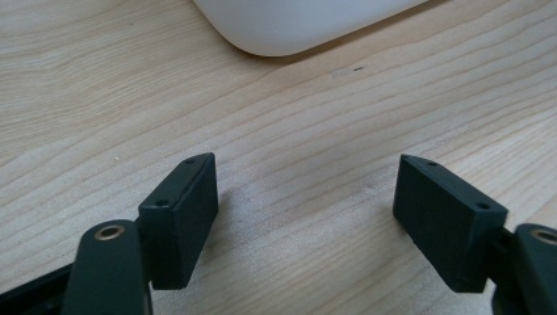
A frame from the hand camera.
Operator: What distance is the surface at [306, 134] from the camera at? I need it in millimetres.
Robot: About 123 millimetres
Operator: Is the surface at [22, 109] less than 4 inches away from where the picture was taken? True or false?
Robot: False
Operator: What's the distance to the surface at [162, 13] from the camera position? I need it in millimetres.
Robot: About 163 millimetres
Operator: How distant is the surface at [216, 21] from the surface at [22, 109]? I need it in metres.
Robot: About 0.097 metres
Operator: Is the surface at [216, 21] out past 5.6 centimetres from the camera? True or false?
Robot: True
